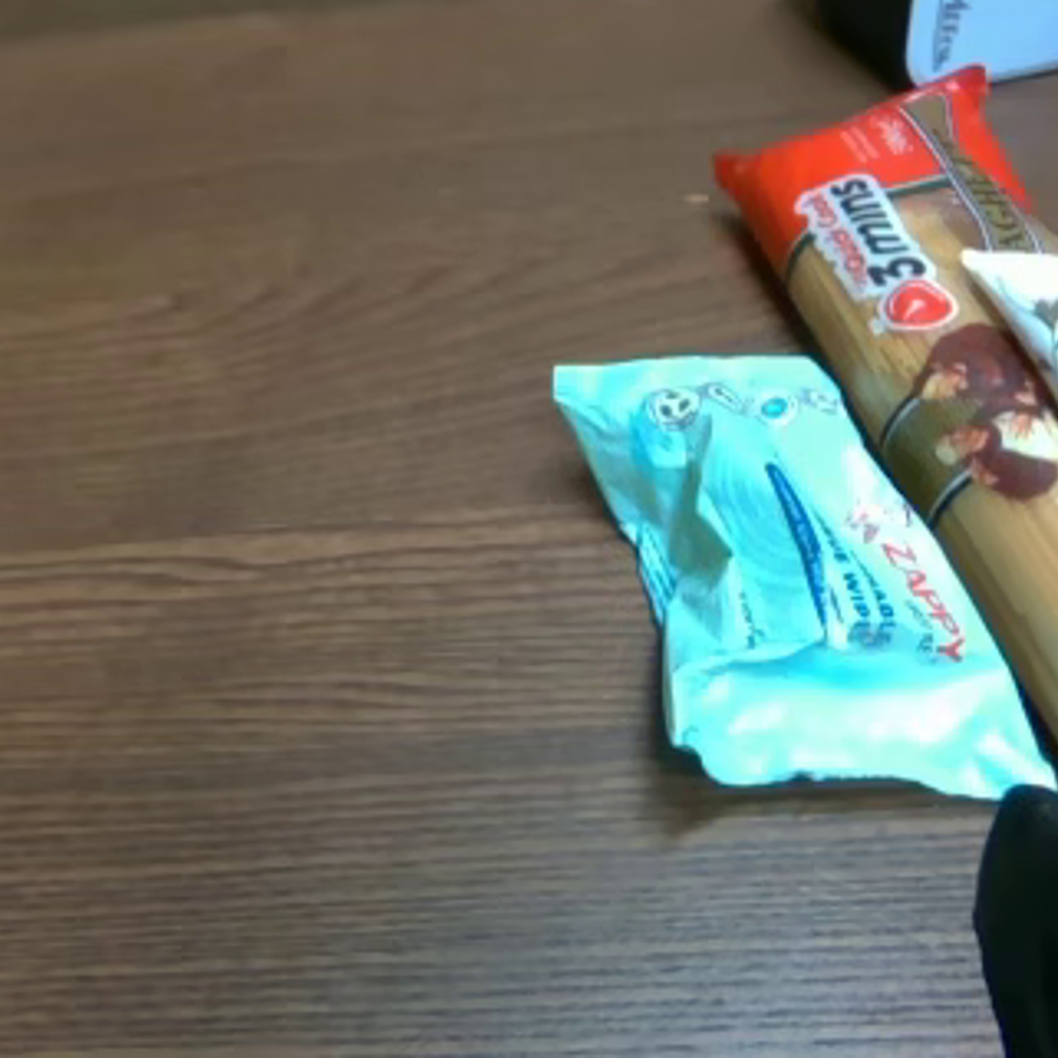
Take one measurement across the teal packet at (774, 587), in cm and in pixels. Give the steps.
Actual size ≈ 6.6 cm
Edges: (664, 625), (932, 534)
Size in the image = √((932 − 664)² + (625 − 534)²) = 283 px
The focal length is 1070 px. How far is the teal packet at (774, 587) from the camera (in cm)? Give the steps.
Distance = focal length × actual size ÷ size in the image = 1070 × 6.6 ÷ 283 = 25.0 cm
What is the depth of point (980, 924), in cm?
8.5
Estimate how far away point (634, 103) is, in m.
0.467
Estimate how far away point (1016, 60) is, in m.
0.441
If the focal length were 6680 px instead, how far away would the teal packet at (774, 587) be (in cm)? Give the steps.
Distance = focal length × actual size ÷ size in the image = 6680 × 6.6 ÷ 283 = 155.8 cm
